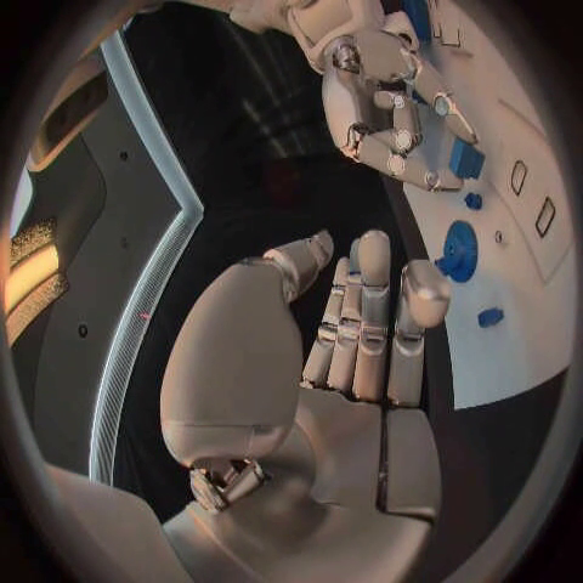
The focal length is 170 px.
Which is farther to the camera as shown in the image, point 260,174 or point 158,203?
point 260,174

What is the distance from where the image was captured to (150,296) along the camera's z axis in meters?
0.971

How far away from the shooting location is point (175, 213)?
1.187 meters

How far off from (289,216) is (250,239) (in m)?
0.288

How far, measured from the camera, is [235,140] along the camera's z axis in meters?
1.148

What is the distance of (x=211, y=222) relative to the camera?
1.338 metres

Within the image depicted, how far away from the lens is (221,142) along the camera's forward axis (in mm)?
1171

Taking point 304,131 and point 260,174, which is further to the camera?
point 260,174

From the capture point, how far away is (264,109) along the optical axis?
0.931m

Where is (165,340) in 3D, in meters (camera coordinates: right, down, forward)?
(-0.901, 0.272, 0.930)

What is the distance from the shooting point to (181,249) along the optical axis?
1252mm

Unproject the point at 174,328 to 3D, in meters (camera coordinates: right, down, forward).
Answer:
(-0.829, 0.200, 0.952)

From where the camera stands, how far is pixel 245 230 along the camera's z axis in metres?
1.127

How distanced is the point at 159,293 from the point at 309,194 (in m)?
1.303

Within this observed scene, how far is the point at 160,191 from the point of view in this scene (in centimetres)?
100.1

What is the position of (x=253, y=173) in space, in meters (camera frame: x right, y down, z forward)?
(-0.378, -0.880, 1.341)

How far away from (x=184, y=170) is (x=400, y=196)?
160.9cm

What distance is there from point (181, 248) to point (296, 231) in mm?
1064

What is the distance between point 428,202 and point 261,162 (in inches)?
55.47

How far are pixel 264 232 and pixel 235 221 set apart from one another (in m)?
0.342
